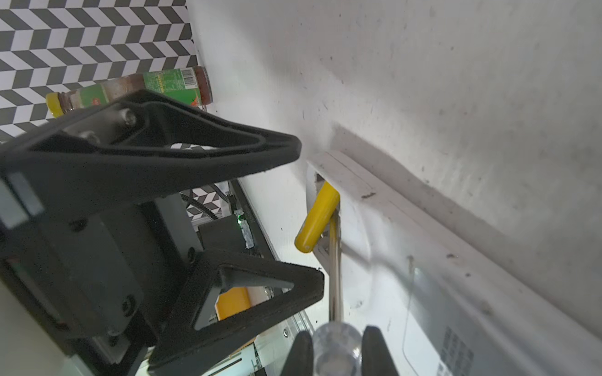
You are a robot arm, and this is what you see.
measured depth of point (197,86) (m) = 0.49
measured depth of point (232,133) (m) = 0.14
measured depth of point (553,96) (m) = 0.06
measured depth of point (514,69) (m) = 0.06
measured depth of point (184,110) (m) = 0.14
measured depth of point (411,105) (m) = 0.09
